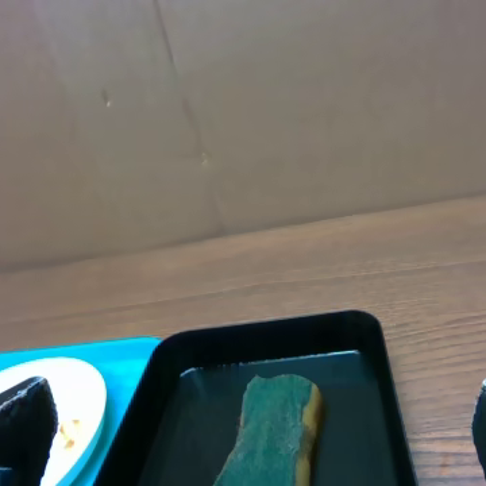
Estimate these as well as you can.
Q: Tell the distance of the fingers tips to the sponge at (282, 400). Use inches.
A: around 8.6 in
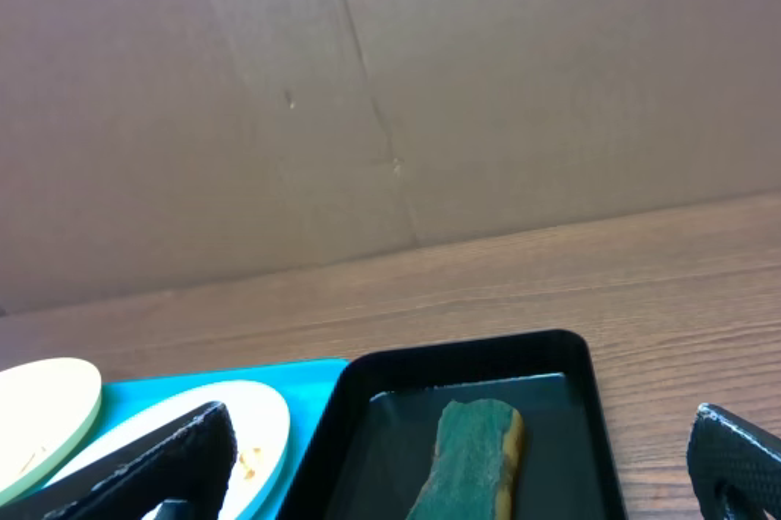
Q: Tell the distance of the fingers tips to the black tray at (364, 470). Use inches.
A: around 10.2 in
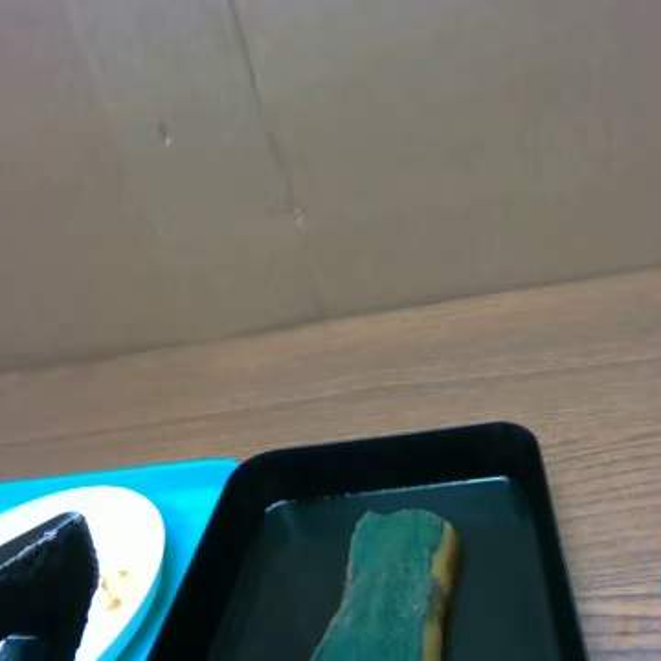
Q: Tell the distance of the fingers tips to the black tray at (257, 599). Use inches.
A: around 10.2 in
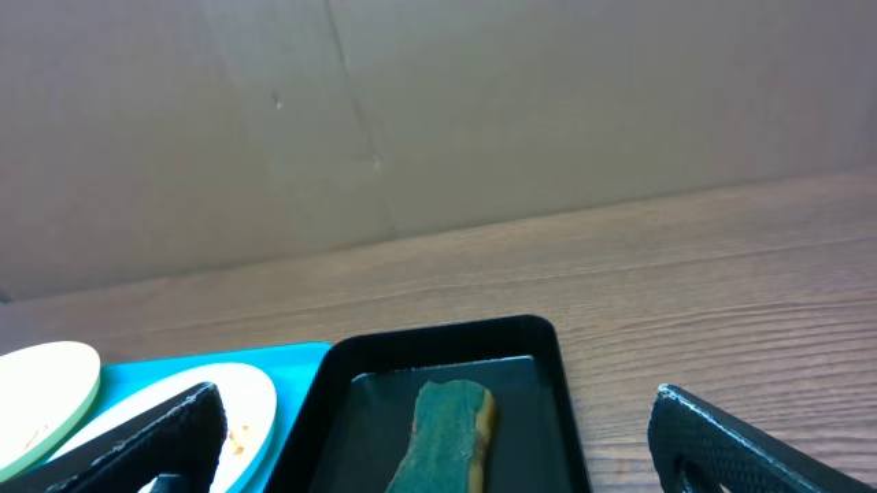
Q: Tell the distance of the fingers tips to the plate at (244, 385). Use inches.
A: around 13.8 in
